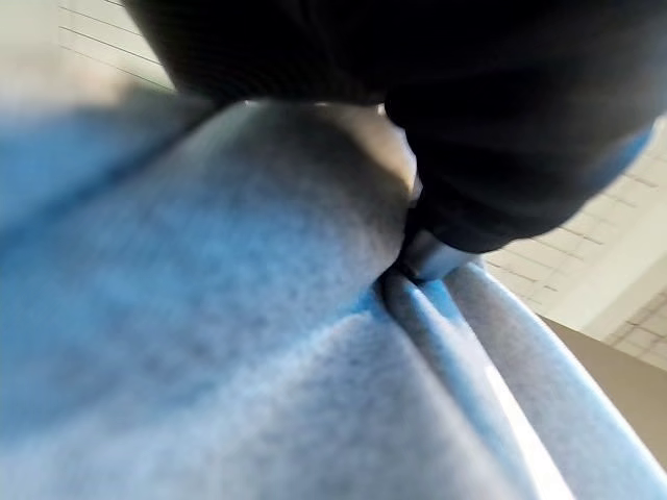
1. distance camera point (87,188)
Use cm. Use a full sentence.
In this image, the depth of point (87,188) is roughly 6.6 centimeters.
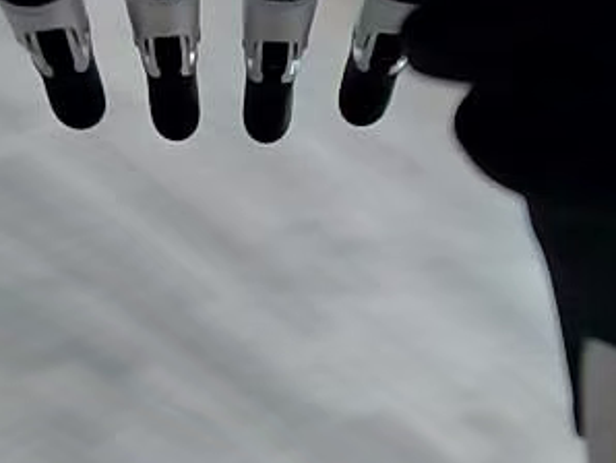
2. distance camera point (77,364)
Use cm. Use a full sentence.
In this image, the depth of point (77,364) is roughly 71.0 centimeters.
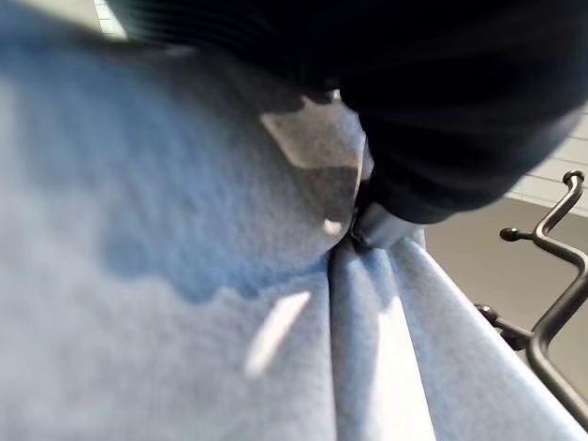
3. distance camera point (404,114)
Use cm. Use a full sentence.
In this image, the depth of point (404,114) is roughly 6.2 centimeters.
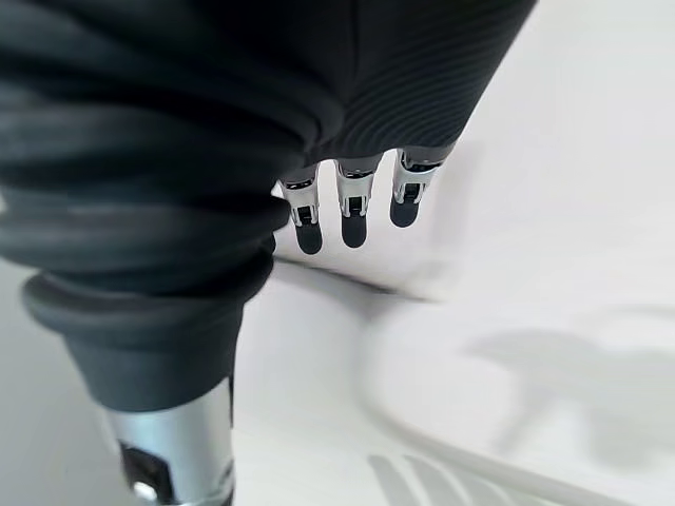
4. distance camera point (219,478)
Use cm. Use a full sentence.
In this image, the depth of point (219,478) is roughly 7.4 centimeters.
